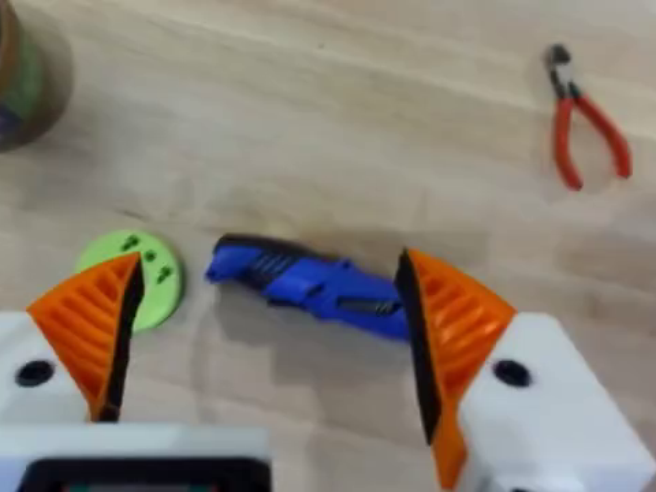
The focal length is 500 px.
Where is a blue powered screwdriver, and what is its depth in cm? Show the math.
Pixel: (313, 284)
Endpoints: (305, 310), (321, 255)
Size in pixels = √((321 - 305)² + (310 - 255)²) = 57 px
Physical size ≈ 4.6 cm
Distance from the camera = focal length · physical size / size in pixels = 500 · 4.6 / 57 = 40.4 cm
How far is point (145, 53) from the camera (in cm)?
45.1
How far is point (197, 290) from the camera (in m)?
0.44
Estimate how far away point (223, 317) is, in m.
0.43
